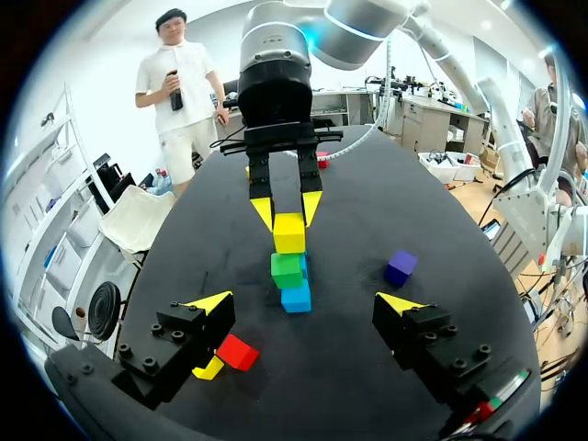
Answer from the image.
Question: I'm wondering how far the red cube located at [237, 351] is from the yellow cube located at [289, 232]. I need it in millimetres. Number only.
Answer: 139

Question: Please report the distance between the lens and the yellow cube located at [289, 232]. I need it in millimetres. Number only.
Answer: 189

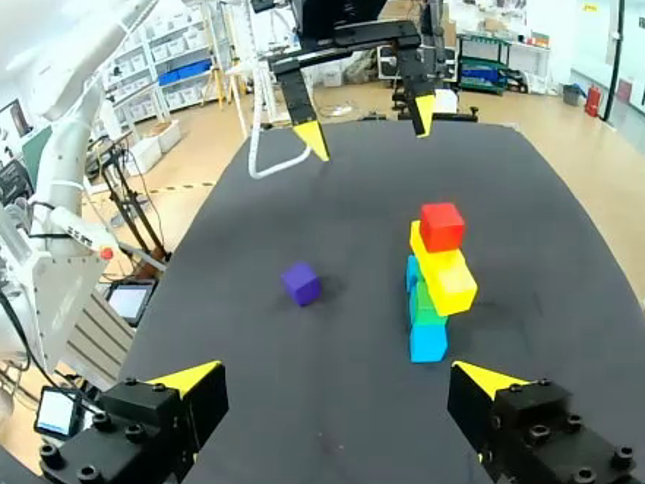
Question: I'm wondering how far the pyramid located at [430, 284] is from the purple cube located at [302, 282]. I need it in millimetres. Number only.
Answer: 139

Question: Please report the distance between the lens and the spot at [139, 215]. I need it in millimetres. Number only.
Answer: 1387

